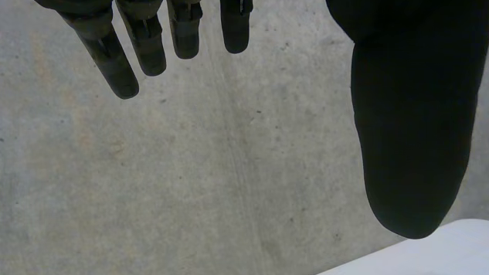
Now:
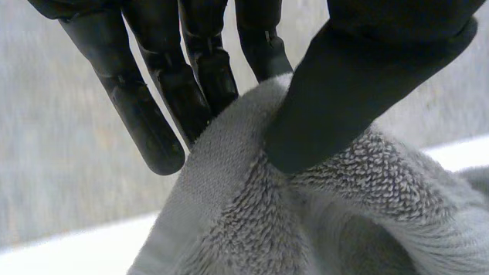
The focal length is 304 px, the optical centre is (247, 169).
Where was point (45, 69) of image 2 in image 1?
[70, 227]
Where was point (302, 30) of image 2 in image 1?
[277, 162]
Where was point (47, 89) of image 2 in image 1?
[71, 242]
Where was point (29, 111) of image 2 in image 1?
[58, 262]
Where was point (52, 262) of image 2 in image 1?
out of view
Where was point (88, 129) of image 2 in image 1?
[104, 269]
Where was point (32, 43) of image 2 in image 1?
[60, 208]
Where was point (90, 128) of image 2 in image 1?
[106, 268]
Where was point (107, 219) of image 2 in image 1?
out of view
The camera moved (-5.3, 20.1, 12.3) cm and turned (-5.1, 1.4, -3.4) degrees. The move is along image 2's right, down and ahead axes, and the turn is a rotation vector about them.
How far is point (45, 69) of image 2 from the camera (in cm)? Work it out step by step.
In image 1: (70, 227)
Lens distortion: small
Without the rotation = (70, 227) rotated by (5.1, -1.4, 3.4) degrees = (60, 189)
Disparity in y = 189 - 69 = 120 px
Pixels from centre = 189 - 169 = 20 px
Depth = (focal length * move down - pixels from centre * move ahead) / disparity = (304 * 20.1 - 20 * 12.3) / 120 = (6110.4 - 246) / 120 = 5864.4 / 120 = 48.9 cm
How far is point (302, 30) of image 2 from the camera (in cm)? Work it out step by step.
In image 1: (277, 162)
Lens distortion: small
Without the rotation = (277, 162) rotated by (5.1, -1.4, 3.4) degrees = (271, 136)
Disparity in y = 136 - 30 = 106 px
Pixels from centre = 136 - 169 = -33 px
Depth = (focal length * move down - pixels from centre * move ahead) / disparity = (304 * 20.1 - (-33) * 12.3) / 106 = (6110.4 - (-405.9)) / 106 = 6516.3 / 106 = 61.5 cm
